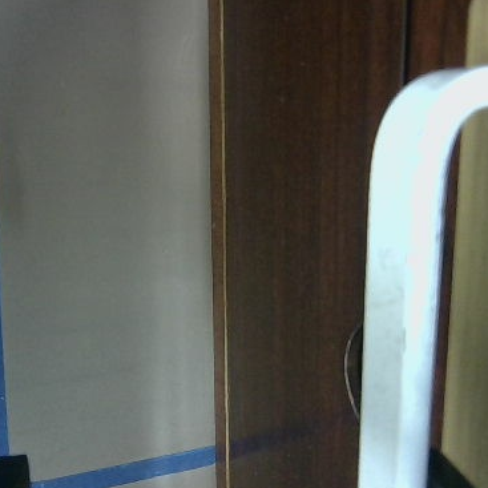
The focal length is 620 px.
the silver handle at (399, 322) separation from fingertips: 2.7 in
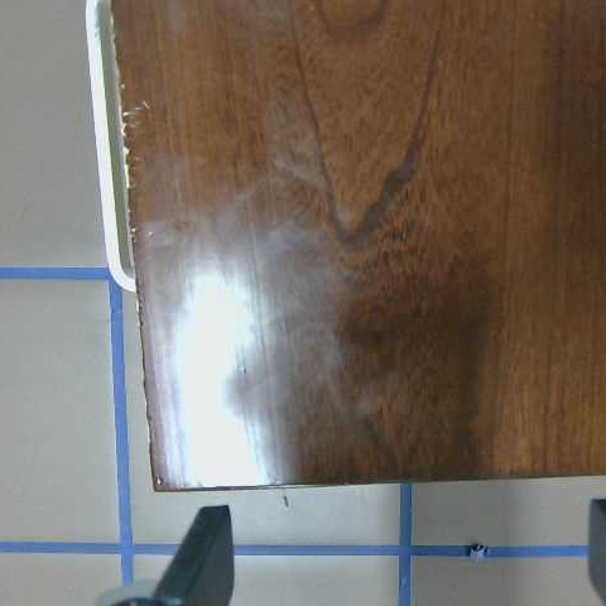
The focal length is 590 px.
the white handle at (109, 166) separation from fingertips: 9.9 in
